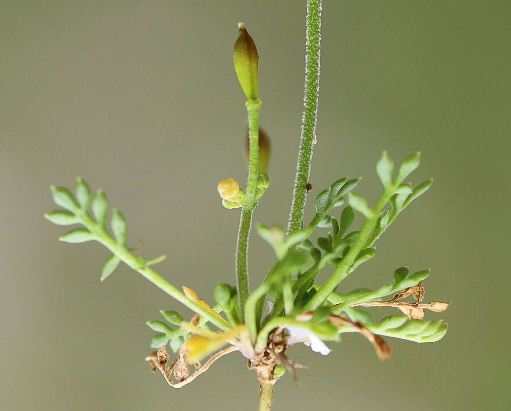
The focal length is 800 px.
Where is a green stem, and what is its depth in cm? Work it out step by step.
Location: (248, 202)
Edges: (241, 312), (257, 100)
Apparent size = √((257 − 241)² + (312 − 100)²) = 213 px
True size ≈ 1.4 cm
Depth = focal length × true size / apparent size = 800 × 1.4 / 213 = 5.3 cm
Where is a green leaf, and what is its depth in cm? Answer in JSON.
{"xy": [406, 329], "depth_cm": 5.3}
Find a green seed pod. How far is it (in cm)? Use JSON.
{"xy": [246, 63], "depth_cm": 5.2}
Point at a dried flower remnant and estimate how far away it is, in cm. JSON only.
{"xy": [366, 333], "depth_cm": 4.9}
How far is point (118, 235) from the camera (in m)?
0.05
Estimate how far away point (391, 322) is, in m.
0.05
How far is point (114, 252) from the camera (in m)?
0.05
